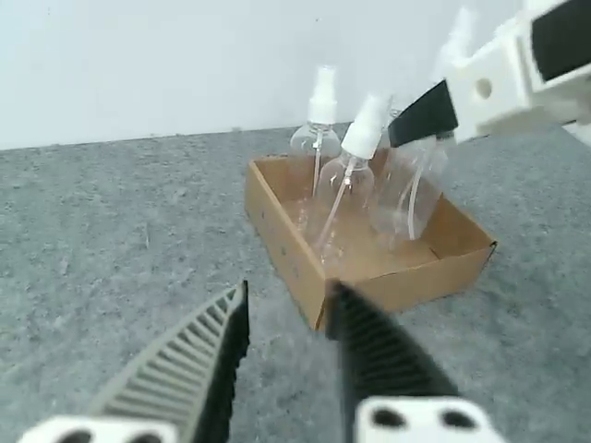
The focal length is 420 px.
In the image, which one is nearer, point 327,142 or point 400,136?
point 400,136

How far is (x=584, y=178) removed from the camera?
1.813ft

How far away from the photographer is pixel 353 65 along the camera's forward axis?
1.770 ft

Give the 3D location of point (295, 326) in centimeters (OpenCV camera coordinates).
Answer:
(0.1, 7.4, 30.1)

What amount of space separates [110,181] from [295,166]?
188 mm

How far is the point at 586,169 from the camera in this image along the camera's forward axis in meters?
0.576

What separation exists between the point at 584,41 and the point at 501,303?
259mm

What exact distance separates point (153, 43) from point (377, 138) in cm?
27.6

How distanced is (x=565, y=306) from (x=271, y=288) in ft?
0.829

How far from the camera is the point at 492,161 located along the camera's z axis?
0.554 metres

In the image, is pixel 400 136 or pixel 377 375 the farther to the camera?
pixel 400 136

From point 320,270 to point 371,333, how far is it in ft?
0.546

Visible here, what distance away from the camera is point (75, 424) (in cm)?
7.3

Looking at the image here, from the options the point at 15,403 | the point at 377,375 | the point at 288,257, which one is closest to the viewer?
the point at 377,375

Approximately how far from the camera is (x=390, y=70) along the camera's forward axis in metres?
0.570

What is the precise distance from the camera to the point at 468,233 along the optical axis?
0.346m

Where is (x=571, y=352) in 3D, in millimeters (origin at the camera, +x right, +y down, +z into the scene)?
(212, 99, 319)

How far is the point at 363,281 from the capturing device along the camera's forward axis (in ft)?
0.904

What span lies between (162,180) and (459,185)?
0.337m

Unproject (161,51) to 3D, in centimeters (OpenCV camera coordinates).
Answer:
(-13.6, -17.7, 43.0)

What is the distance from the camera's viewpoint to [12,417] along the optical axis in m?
0.228

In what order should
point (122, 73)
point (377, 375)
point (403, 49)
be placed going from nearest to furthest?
point (377, 375)
point (122, 73)
point (403, 49)

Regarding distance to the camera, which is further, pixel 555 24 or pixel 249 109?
pixel 249 109
